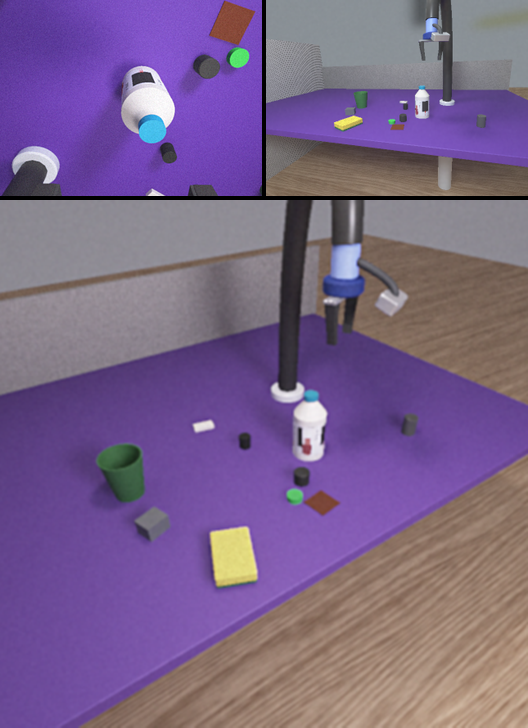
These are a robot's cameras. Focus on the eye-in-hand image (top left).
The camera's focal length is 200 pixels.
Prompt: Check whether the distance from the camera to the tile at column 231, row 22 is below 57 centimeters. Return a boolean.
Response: True

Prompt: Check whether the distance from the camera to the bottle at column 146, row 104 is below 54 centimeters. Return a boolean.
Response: True

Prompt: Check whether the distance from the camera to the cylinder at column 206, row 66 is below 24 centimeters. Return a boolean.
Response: False

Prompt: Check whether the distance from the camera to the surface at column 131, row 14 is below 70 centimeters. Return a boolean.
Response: True

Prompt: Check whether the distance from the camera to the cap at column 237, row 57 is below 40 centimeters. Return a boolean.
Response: True

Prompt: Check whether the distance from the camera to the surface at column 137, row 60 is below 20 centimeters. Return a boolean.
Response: False

